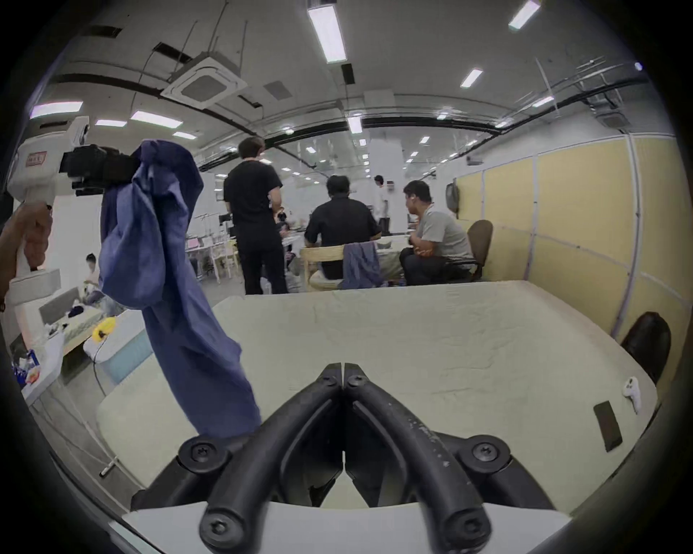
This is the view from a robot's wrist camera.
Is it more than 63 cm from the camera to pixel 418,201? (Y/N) Y
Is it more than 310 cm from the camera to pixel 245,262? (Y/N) N
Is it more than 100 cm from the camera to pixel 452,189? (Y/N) Y
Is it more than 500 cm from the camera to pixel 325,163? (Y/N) Y
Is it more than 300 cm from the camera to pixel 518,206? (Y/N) N
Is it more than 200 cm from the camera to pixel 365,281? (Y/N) N
